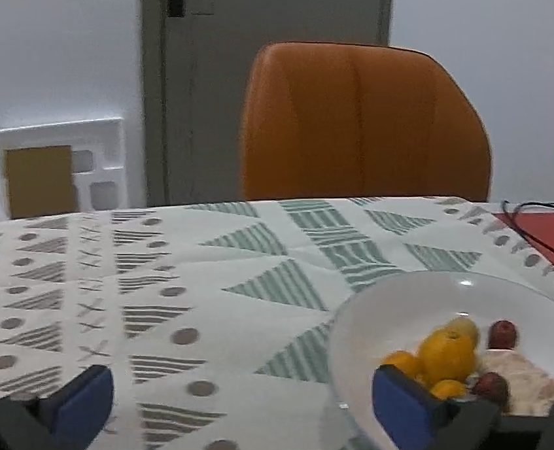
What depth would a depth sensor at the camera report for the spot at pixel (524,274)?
Maybe 0.41 m.

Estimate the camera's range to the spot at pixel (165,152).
Estimated at 1.69 m.

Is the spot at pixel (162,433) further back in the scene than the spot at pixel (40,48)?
No

